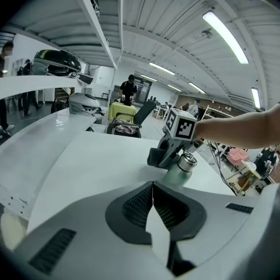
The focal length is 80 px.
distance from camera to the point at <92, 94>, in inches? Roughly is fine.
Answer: Along the camera's viewing axis, the point at <92, 94> is 65in out.
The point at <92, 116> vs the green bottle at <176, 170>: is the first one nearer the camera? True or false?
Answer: False.
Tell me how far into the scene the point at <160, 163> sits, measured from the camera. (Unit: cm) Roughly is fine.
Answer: The range from the camera to the point at <160, 163> is 27cm.
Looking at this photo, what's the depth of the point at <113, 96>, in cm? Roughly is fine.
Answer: The point at <113, 96> is at a depth of 479cm.
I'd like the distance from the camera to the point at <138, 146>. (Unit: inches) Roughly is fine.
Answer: The camera sees the point at <138, 146> at a depth of 18in.
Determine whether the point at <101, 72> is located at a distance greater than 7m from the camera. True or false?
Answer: False.
